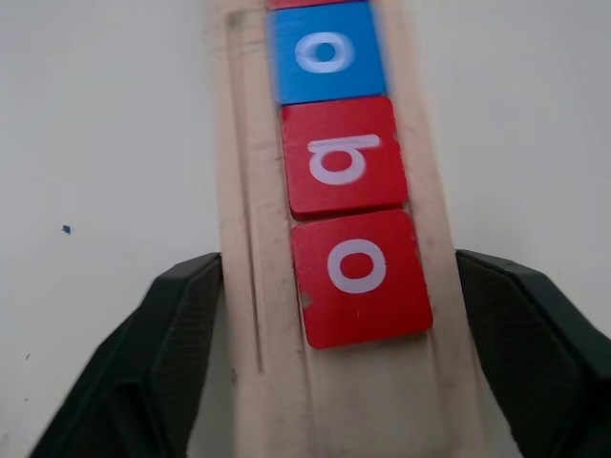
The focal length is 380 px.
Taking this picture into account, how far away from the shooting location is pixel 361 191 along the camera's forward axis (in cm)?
9.3

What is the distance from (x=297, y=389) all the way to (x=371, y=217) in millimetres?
44

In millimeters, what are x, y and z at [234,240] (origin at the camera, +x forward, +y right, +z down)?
(94, -16, 3)

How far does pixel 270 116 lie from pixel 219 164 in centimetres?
1.9

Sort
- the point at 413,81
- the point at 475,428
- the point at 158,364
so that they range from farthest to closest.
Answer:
1. the point at 413,81
2. the point at 475,428
3. the point at 158,364

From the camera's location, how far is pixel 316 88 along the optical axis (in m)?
0.103

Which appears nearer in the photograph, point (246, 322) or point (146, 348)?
point (146, 348)

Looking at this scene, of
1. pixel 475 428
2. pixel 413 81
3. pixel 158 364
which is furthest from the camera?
pixel 413 81

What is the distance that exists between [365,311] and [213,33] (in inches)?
3.60

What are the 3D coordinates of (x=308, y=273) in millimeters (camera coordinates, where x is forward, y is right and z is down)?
(88, 2, 11)

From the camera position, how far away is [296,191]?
0.306ft

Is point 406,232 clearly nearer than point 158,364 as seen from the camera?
No

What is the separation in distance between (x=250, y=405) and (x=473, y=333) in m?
0.053

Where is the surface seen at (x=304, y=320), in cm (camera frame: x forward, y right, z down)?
(8.6, 0.1, 2.1)

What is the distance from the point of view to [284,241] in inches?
3.68

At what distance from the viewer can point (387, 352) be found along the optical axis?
86 millimetres

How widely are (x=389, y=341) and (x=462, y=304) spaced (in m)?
0.019

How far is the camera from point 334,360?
87 millimetres

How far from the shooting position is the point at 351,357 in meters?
0.086

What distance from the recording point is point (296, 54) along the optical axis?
0.105m

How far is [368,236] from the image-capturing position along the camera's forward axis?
89 mm

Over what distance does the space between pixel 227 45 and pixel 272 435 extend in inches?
4.12
